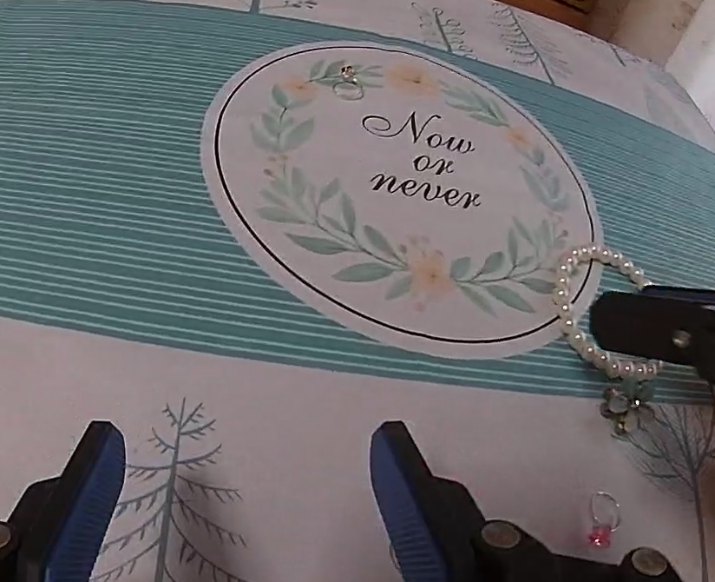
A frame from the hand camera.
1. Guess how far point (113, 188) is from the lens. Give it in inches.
I'd say 7.7 in.
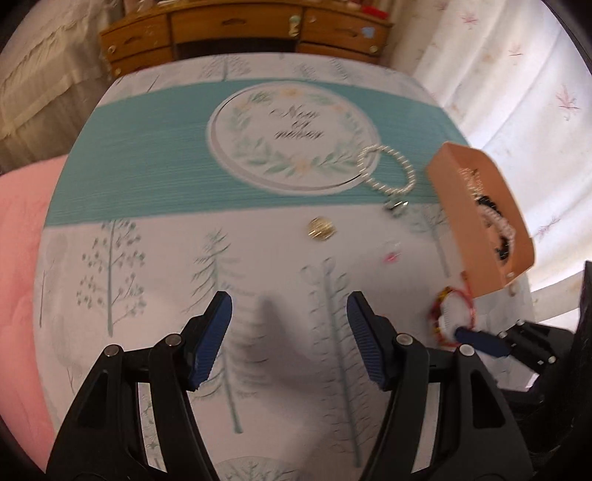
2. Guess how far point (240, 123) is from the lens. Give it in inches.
I'd say 9.3 in.
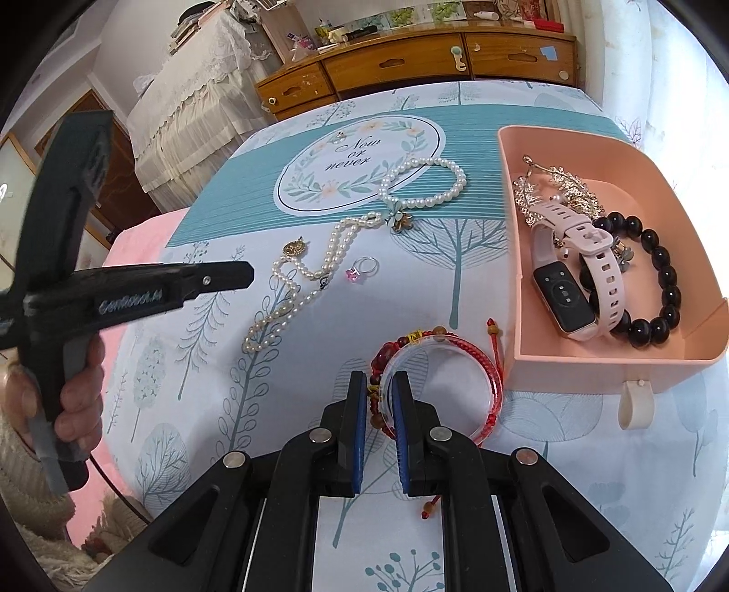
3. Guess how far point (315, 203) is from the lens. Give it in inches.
I'd say 9.9 in.
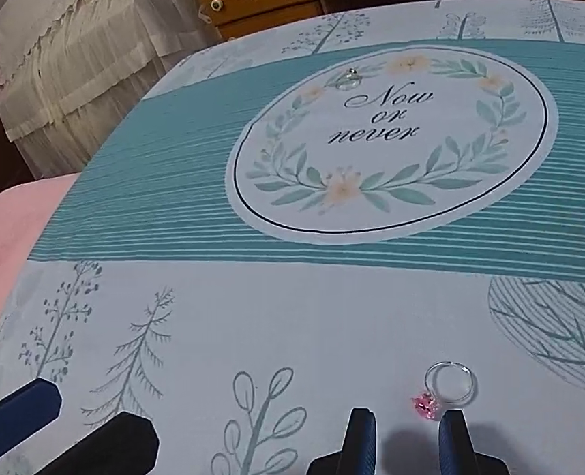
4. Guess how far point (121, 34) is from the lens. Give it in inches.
I'd say 43.7 in.
